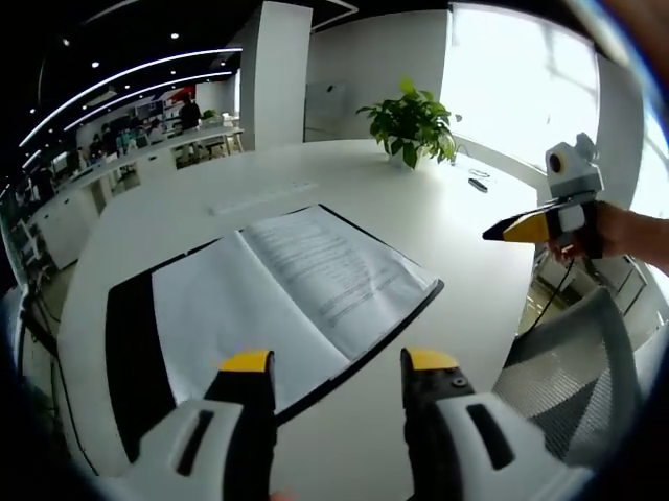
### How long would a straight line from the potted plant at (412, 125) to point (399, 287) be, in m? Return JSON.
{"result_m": 0.662}

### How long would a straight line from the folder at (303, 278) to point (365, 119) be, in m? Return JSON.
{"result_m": 2.970}

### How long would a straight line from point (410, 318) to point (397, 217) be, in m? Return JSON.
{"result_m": 0.267}

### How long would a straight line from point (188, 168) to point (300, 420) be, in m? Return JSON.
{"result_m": 1.007}

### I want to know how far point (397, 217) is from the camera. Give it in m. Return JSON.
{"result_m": 0.469}

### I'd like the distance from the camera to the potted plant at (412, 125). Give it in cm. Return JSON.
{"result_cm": 67.3}

